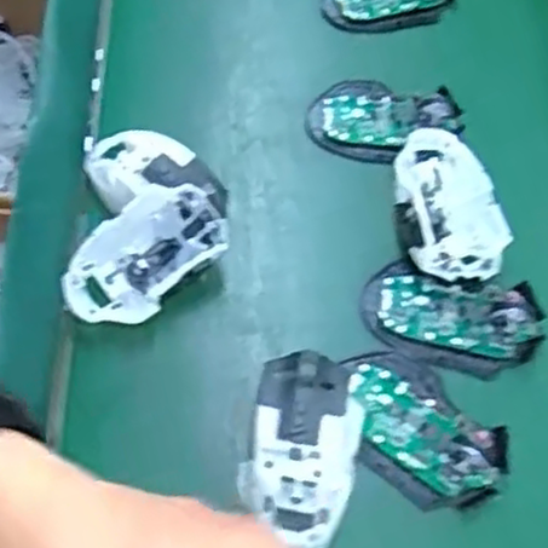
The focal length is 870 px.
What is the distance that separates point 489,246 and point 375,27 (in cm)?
22.5

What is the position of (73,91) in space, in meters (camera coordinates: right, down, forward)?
(-0.163, -0.147, 0.682)

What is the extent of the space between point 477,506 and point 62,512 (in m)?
0.348

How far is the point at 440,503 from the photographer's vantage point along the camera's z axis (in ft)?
1.838

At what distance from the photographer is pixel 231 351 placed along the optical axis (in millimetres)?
597

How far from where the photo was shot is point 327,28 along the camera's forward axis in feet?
2.383

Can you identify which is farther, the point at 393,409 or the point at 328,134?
the point at 328,134

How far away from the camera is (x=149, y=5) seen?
736mm

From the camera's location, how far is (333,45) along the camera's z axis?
2.354 feet

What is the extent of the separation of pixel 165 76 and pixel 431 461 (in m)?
0.355

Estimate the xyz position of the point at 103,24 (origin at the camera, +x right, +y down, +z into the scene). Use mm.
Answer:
(-144, -209, 703)

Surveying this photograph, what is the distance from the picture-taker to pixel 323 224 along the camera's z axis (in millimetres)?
641

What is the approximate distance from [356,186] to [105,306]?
205mm

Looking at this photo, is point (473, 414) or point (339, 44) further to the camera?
point (339, 44)

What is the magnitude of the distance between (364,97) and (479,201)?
0.412 feet

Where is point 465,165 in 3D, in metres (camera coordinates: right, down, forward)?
(0.138, -0.080, 0.640)

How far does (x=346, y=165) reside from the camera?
2.175 feet

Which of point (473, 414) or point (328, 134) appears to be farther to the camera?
point (328, 134)

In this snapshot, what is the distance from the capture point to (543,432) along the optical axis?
0.580 metres

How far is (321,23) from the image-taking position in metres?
0.728

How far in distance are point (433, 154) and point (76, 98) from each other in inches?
11.17
